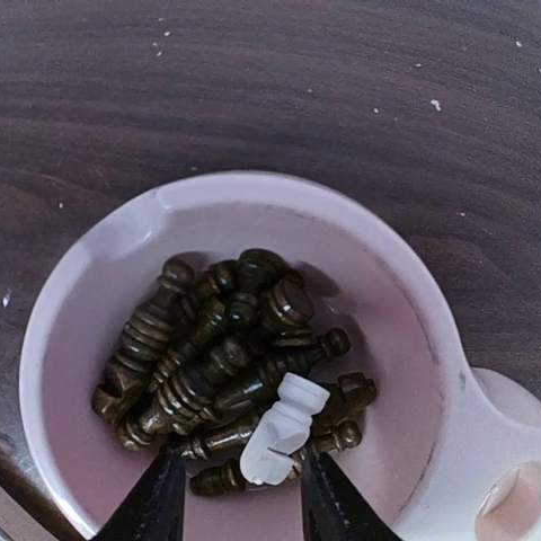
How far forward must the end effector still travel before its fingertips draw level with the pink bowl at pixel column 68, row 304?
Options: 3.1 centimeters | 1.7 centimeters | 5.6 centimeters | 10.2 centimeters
3.1 centimeters
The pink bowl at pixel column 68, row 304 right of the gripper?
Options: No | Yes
No
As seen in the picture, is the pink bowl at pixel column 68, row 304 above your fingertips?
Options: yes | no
yes
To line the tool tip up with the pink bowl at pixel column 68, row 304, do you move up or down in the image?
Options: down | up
up
